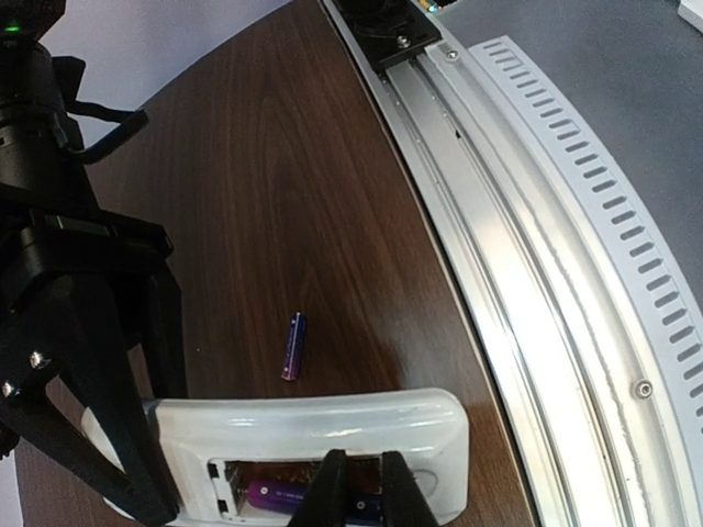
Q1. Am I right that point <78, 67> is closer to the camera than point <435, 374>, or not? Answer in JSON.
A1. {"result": true}

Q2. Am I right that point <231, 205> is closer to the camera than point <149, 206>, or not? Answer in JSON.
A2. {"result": true}

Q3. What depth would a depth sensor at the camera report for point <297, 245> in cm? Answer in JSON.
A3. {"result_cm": 26.3}

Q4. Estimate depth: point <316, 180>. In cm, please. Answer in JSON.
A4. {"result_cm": 27.6}

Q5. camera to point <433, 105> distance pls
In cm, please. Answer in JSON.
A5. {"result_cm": 25.8}

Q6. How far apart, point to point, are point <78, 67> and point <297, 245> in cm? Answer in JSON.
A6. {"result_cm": 18.5}

